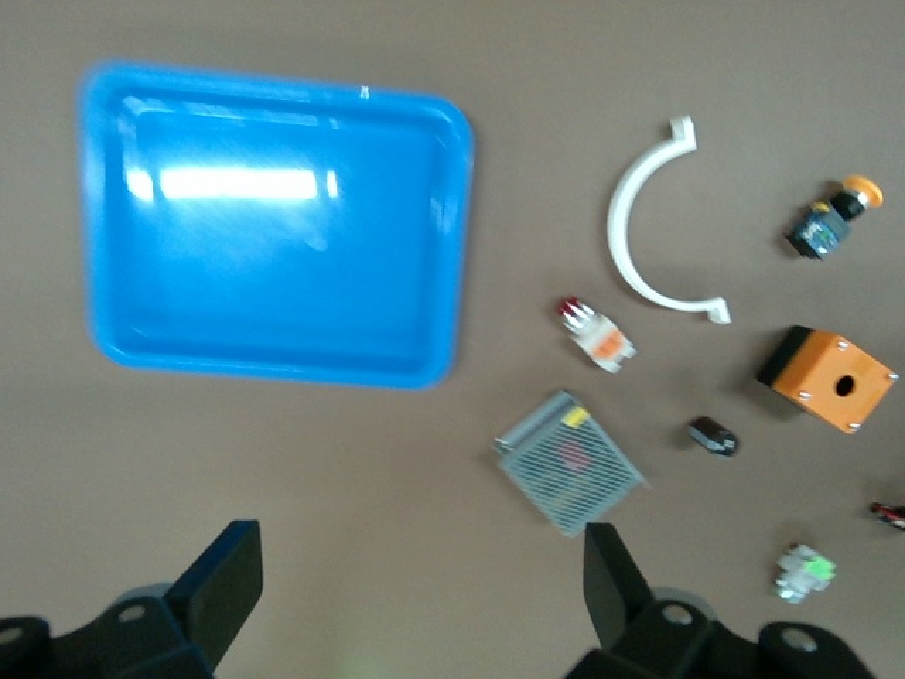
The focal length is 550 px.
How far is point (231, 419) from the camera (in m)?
0.556
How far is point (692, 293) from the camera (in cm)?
55.3
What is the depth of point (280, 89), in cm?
46.2
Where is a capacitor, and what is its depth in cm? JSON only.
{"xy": [710, 437], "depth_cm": 54.2}
